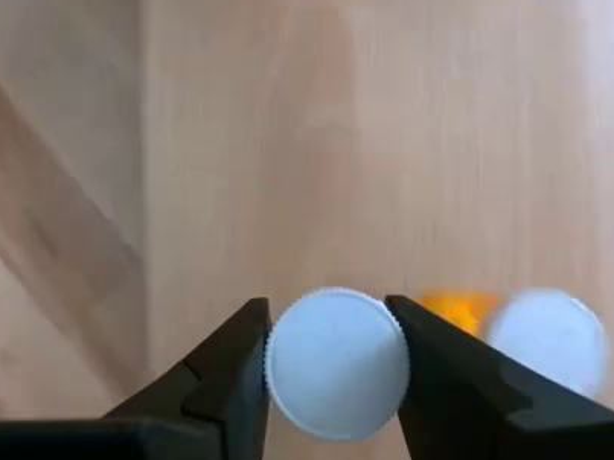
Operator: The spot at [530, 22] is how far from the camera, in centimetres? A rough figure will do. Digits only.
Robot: 18
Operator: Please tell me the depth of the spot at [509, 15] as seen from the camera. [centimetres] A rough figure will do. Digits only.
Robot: 18
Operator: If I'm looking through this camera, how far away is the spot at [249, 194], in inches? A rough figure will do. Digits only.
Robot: 7
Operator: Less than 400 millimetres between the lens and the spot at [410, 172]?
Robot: yes
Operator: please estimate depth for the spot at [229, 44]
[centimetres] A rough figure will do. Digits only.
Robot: 17
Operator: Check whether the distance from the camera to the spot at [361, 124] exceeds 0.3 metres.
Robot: no
